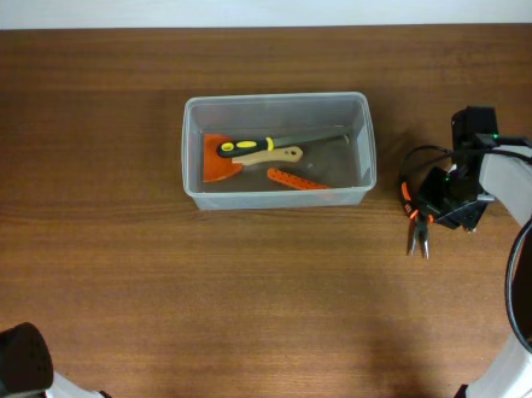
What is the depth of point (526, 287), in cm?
51.9
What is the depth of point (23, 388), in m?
0.427
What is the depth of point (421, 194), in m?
0.863
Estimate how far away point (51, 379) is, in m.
0.493
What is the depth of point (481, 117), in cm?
78.0
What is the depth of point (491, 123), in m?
0.776
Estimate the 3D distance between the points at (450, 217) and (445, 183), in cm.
5.9
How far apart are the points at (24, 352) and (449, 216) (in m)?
0.631
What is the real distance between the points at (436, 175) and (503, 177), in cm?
23.7
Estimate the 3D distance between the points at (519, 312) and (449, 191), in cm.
30.8
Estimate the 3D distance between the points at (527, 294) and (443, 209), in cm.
34.5
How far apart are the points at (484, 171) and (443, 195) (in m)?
0.158
